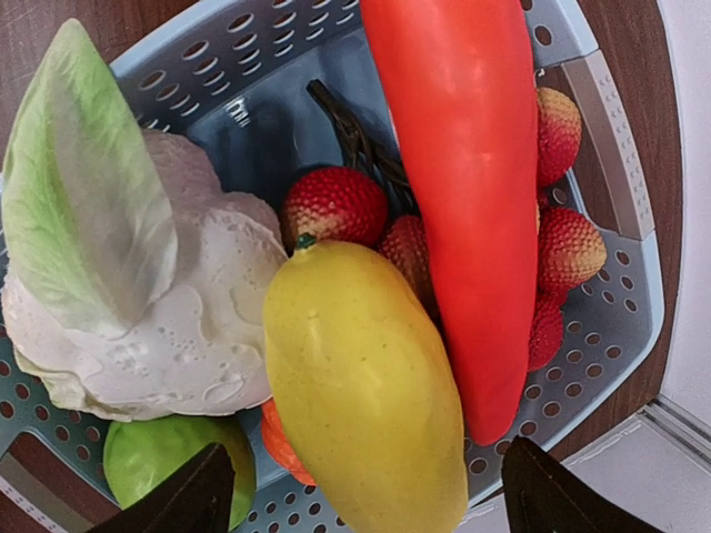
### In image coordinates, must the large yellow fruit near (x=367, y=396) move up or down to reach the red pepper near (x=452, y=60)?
up

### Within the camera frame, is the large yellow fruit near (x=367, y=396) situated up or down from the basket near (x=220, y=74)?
down

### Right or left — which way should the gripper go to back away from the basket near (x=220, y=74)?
right

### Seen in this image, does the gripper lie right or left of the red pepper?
left

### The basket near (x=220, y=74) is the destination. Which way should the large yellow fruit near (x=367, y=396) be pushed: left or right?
left

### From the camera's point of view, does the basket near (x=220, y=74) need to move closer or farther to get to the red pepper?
closer

